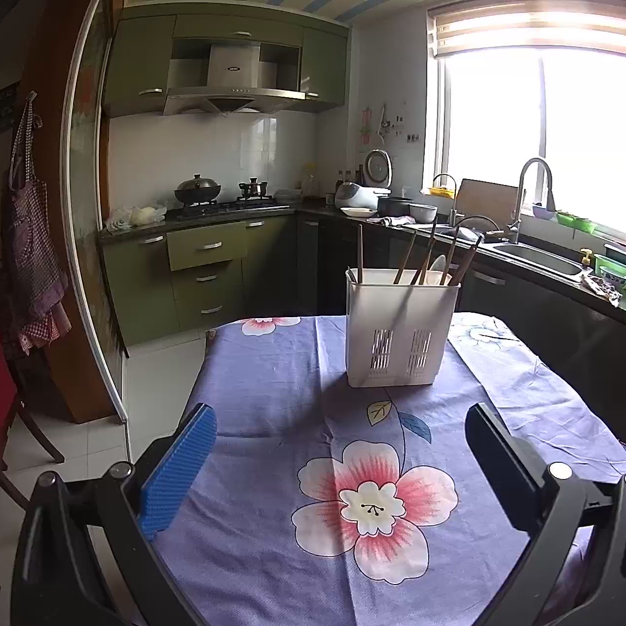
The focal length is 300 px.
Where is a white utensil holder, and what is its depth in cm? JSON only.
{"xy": [396, 326], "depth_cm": 38.4}
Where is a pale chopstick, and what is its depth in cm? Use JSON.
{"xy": [401, 268], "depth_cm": 40.7}
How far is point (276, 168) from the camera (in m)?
2.226
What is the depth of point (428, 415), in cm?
38.0
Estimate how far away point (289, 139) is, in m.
2.177
